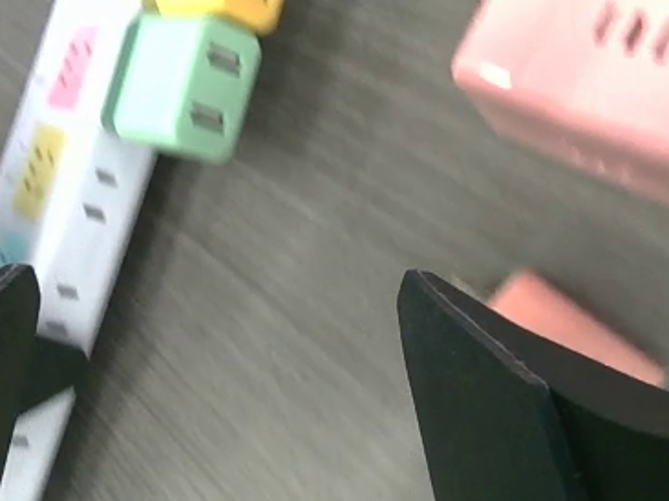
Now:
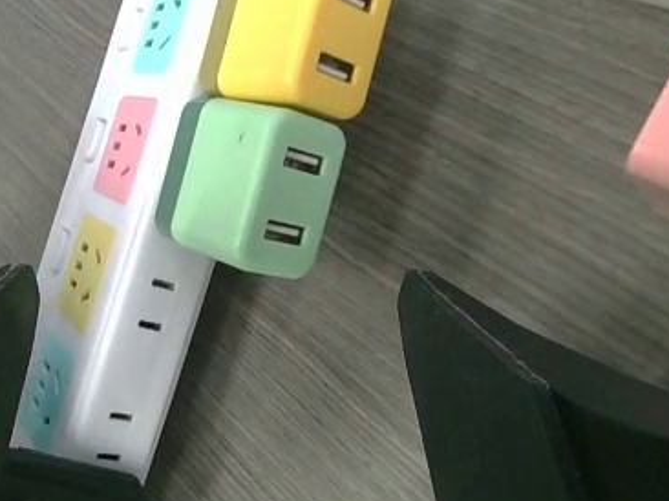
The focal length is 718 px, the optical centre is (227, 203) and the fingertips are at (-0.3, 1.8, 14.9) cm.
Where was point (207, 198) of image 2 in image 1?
[145, 97]
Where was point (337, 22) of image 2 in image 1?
out of view
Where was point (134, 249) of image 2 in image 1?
[82, 147]
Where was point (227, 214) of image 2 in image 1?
[162, 108]
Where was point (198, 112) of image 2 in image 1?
[138, 28]
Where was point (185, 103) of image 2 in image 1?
[128, 23]
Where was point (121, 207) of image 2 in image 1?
[71, 113]
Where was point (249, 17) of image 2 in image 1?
out of view
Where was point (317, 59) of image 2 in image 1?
out of view
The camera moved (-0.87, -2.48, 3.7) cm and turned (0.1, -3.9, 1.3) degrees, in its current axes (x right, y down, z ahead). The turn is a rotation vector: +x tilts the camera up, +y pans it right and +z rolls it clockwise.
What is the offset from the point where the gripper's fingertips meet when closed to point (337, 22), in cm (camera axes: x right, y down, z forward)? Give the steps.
Same point in image 1: out of view, so can't triangulate
Estimated depth ≈ 17.1 cm
Right of the camera = (x - centre x) · depth / focal length = (337 - 227) · 17.1 / 718 = 2.6 cm
Down from the camera = (y - centre y) · depth / focal length = (22 - 203) · 17.1 / 718 = -4.3 cm
From the fingertips = (right, down, depth) - fingertips = (2.6, -4.3, 17.1) - (-0.3, 1.8, 14.9) = (2.9, -6.1, 2.2) cm
If I closed now, would that point be between the fingertips? no
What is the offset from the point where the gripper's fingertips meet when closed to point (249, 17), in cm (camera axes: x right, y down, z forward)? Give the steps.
Same point in image 1: out of view, so can't triangulate
Estimated depth ≈ 18.6 cm
Right of the camera = (x - centre x) · depth / focal length = (249 - 227) · 18.6 / 718 = 0.6 cm
Down from the camera = (y - centre y) · depth / focal length = (17 - 203) · 18.6 / 718 = -4.8 cm
From the fingertips = (right, down, depth) - fingertips = (0.6, -4.8, 18.6) - (-0.3, 1.8, 14.9) = (0.9, -6.6, 3.7) cm
If I closed now, would that point be between the fingertips? no
